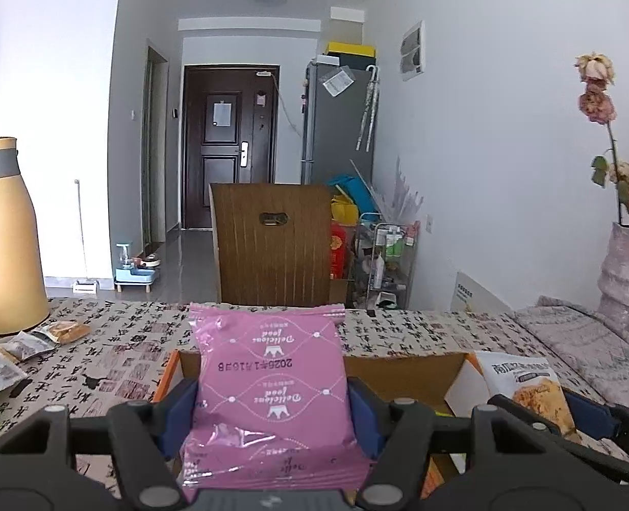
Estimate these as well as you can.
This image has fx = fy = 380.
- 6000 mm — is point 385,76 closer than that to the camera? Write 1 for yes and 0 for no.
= 1
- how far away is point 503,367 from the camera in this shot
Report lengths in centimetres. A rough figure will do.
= 19
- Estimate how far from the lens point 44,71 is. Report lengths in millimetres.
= 2030
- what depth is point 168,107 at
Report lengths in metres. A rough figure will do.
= 3.76
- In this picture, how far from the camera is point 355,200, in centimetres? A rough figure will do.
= 269
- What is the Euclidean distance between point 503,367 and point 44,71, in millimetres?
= 3100
